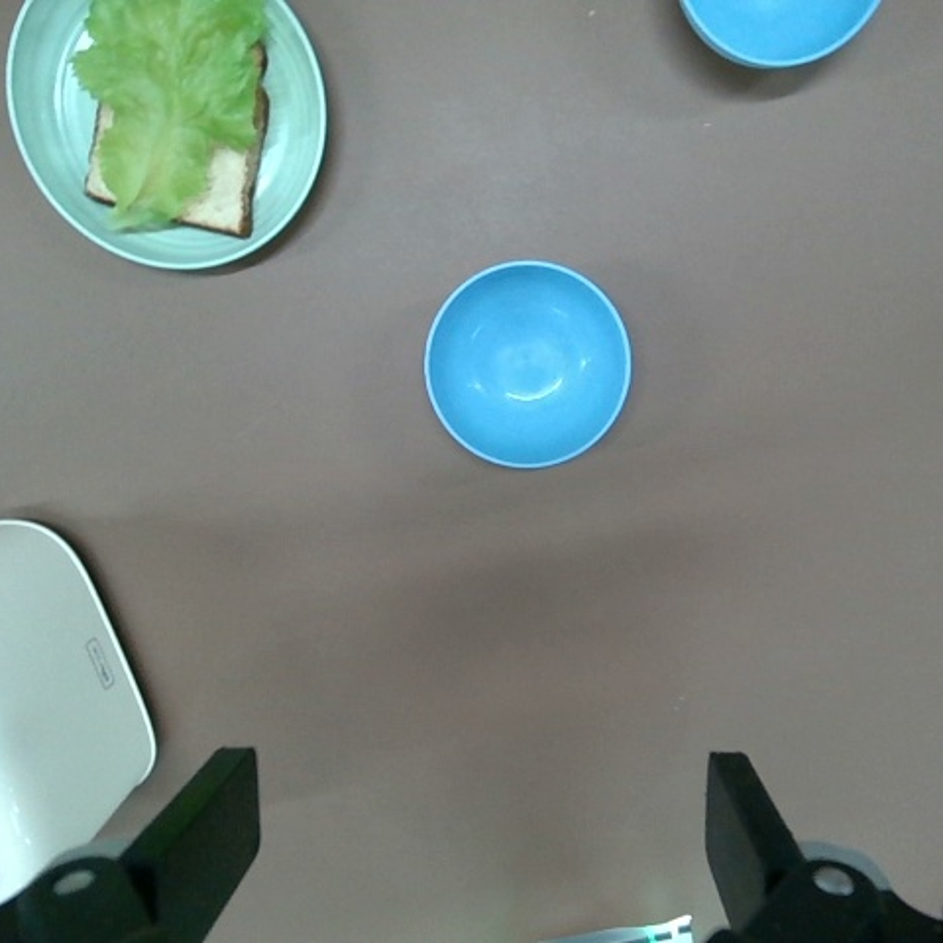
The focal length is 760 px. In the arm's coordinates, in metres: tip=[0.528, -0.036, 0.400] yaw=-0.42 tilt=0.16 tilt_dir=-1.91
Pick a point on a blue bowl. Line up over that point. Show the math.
Blue bowl: at (525, 358)
Spot straight below the gripper: (512, 431)
Offset right in the picture ≈ 0.011 m
Offset up in the picture ≈ 0.050 m
Picture right, in the arm's axes = (cos(yaw), sin(yaw)) = (cos(-0.42), sin(-0.42)) = (0.913, -0.408)
Picture up, in the arm's axes = (-sin(yaw), cos(yaw)) = (0.408, 0.913)
Move = offset right × picture right + offset up × picture up = 0.011 × (0.913, -0.408) + 0.050 × (0.408, 0.913) = (0.030, 0.041) m
New position = tip + move = (0.528, -0.036) + (0.030, 0.041) = (0.558, 0.005) m
Length of the move = √(0.030² + 0.041²) = 0.051 m
Lined up before the move (within 0.02 m)? 0.051 ≥ 0.02, so no
